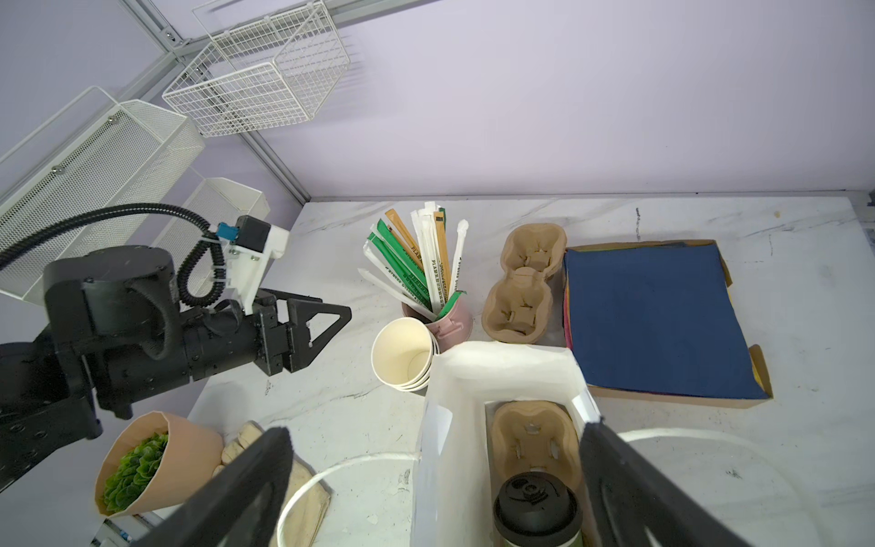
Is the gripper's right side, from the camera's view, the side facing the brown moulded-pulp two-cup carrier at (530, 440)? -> yes
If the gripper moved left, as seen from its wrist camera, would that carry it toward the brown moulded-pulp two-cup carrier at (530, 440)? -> no
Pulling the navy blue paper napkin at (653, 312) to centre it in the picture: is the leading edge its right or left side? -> left
